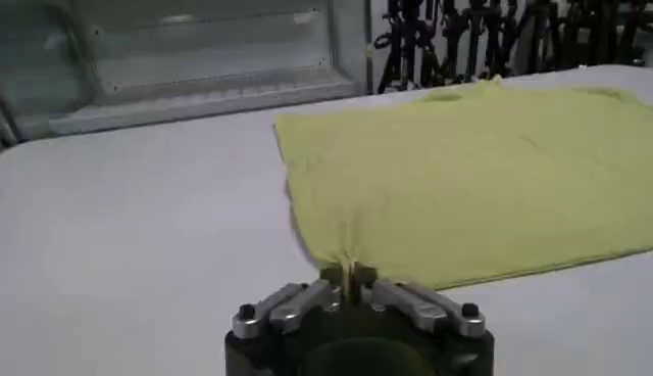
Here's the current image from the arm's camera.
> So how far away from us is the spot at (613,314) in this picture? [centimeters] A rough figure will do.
Looks like 20 cm.
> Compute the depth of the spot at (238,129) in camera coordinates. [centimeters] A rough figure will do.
Approximately 55 cm.
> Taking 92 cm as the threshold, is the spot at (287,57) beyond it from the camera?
Yes.
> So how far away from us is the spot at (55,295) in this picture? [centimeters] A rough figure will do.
Estimated at 25 cm.
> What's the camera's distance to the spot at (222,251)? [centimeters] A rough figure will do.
Around 28 cm.
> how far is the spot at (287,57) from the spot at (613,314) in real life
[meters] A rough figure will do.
About 1.36 m.
